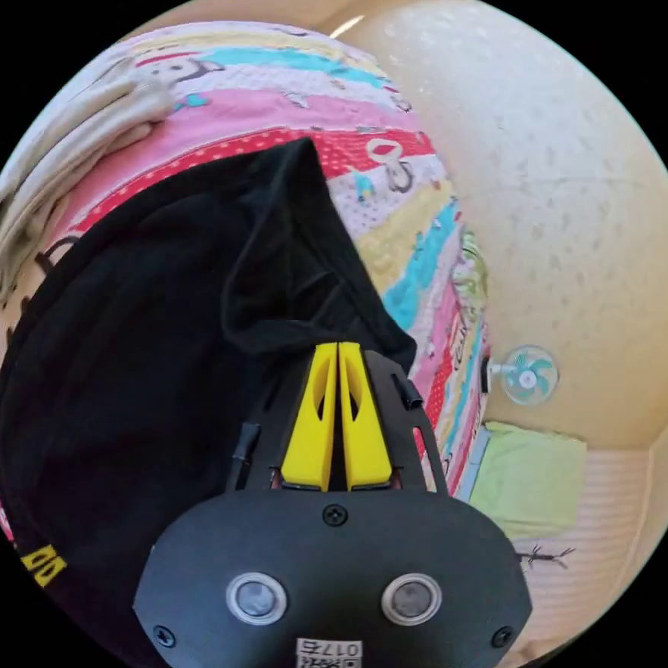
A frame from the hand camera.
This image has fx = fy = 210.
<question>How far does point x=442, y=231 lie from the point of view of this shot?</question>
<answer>Approximately 27.7 in.</answer>
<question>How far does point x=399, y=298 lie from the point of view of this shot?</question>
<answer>Approximately 18.3 in.</answer>
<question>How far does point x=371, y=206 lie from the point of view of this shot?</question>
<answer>Approximately 15.9 in.</answer>
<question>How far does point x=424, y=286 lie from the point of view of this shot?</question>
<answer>Approximately 22.4 in.</answer>
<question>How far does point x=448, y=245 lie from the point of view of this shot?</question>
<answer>Approximately 29.3 in.</answer>
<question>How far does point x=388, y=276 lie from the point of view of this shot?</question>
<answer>Approximately 17.1 in.</answer>
